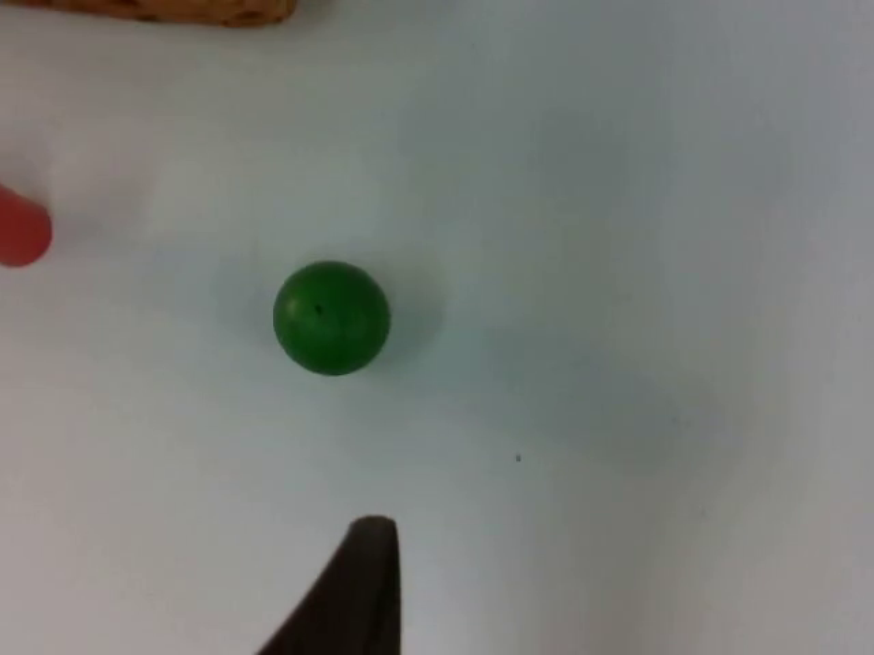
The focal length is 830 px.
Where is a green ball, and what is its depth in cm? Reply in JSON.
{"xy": [331, 318], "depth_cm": 30.7}
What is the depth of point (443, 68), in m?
0.363
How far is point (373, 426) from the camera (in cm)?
33.9
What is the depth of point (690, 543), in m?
0.329
